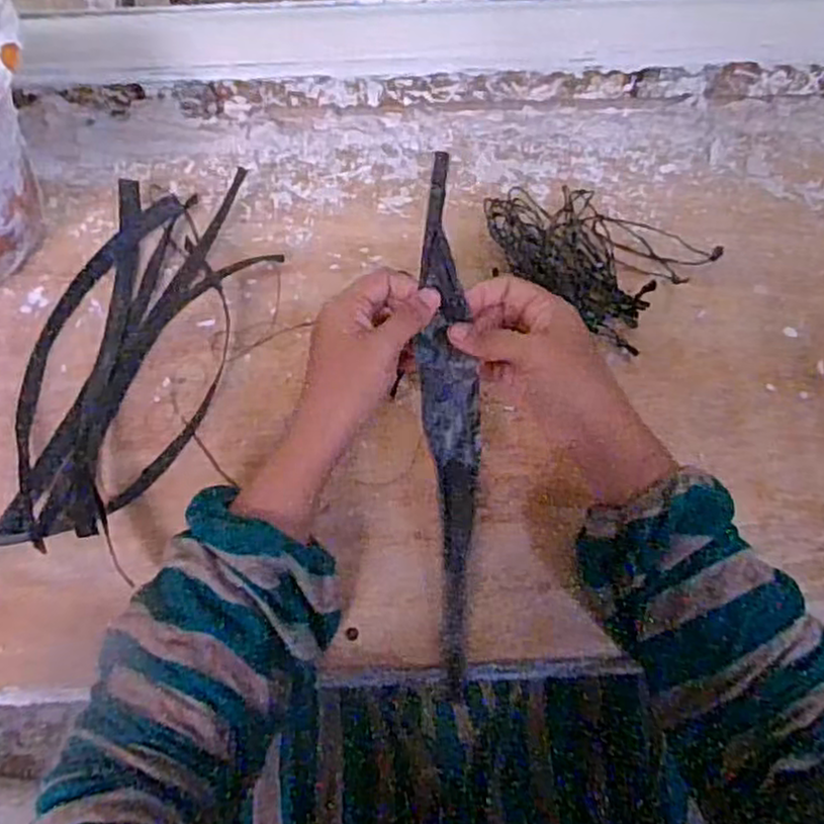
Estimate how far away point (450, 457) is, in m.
0.422
